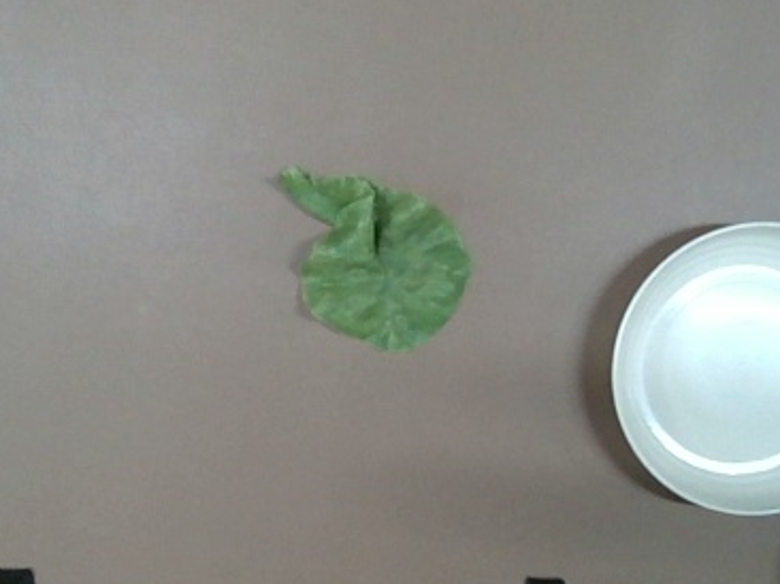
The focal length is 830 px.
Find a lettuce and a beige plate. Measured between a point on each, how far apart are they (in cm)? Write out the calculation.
Lettuce: at (384, 269), depth ~ 55.8 cm
Beige plate: at (759, 365), depth ~ 56.8 cm
Gap across the image ~ 26.8 cm
Depth gap = 56.8 - 55.8 = 1.0 cm
Straight-line distance = sqrt(gap across the image**2 + depth gap**2) = sqrt(26.8**2 + 1.0**2) = 26.8 cm
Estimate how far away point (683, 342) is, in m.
0.566
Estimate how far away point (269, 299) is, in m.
0.567
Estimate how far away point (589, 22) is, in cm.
55.8
